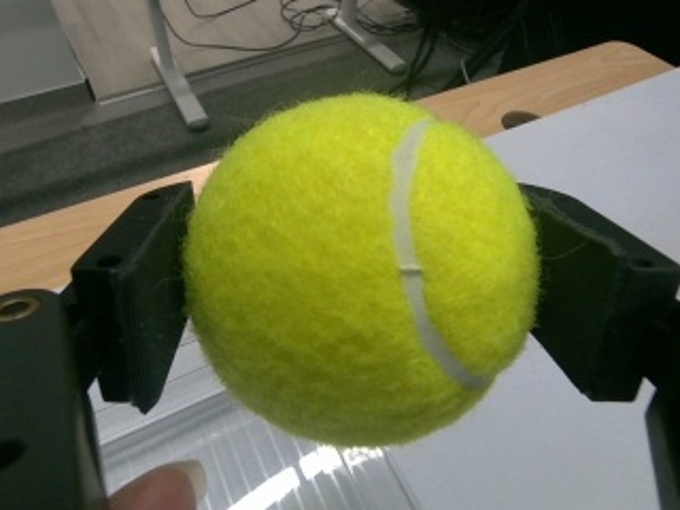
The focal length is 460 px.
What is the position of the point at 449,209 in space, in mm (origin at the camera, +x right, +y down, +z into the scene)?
(18, -8, 78)

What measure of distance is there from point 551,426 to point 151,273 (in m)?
0.255

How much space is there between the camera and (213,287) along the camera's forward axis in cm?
8.4

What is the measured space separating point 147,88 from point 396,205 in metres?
1.845

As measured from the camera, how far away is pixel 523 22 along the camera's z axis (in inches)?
57.15

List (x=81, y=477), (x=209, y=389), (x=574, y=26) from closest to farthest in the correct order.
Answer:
(x=81, y=477), (x=209, y=389), (x=574, y=26)

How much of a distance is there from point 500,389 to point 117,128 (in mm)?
1565

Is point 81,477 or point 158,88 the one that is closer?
point 81,477

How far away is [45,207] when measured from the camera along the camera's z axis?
4.158ft

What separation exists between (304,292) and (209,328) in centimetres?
2.4

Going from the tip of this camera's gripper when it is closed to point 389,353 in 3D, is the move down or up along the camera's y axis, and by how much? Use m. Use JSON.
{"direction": "down", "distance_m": 0.021}

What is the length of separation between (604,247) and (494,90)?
49.8cm

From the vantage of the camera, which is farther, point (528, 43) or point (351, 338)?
point (528, 43)

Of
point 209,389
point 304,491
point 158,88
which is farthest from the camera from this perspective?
point 158,88

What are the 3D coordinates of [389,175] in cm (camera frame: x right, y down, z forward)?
(0.8, -1.3, 7.8)

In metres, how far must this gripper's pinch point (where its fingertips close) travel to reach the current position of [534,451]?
0.212

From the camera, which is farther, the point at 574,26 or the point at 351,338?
the point at 574,26

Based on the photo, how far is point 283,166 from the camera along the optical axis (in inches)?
3.15

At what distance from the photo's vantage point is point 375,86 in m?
1.758

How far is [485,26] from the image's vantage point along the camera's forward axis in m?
2.010

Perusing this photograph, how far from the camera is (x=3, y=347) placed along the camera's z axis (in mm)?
63

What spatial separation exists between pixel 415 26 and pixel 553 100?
1798mm

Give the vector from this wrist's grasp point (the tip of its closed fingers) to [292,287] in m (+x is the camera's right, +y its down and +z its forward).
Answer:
(-0.008, 0.010, -0.032)

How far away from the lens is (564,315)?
9.3cm

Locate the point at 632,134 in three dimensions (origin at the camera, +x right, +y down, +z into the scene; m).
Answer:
(0.278, -0.114, 0.448)

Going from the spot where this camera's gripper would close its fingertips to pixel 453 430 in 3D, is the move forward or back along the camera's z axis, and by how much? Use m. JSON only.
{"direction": "forward", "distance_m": 0.150}

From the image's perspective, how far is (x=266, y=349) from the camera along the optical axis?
7.9 centimetres
